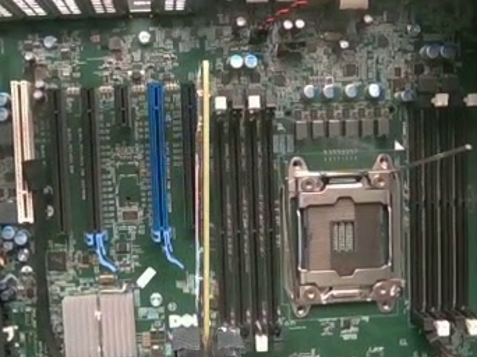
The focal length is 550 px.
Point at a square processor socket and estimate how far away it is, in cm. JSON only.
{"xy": [343, 221], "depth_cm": 35.2}
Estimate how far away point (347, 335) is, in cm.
35.9
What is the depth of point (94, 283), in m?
0.35
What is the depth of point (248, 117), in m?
0.34
